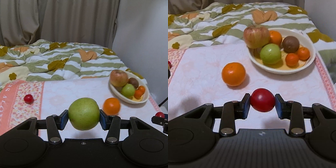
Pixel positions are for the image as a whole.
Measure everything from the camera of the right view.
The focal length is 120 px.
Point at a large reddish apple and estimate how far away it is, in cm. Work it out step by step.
Position in the image: (257, 37)
Edges: (243, 37), (270, 37)
Apparent size = 270 - 243 = 27 px
True size ≈ 7.1 cm
Distance from the camera = focal length × true size / apparent size = 120 × 7.1 / 27 = 31.6 cm
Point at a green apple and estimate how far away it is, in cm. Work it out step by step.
Position in the image: (270, 53)
Edges: (266, 45), (275, 64)
Apparent size = √((275 - 266)² + (64 - 45)²) = 21 px
True size ≈ 5.6 cm
Distance from the camera = focal length × true size / apparent size = 120 × 5.6 / 21 = 32.0 cm
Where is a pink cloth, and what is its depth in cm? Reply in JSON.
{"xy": [199, 72], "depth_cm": 32.4}
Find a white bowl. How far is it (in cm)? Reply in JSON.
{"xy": [311, 59], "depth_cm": 30.3}
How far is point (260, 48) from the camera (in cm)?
32.2
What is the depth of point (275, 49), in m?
0.30
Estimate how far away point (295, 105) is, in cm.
9.3
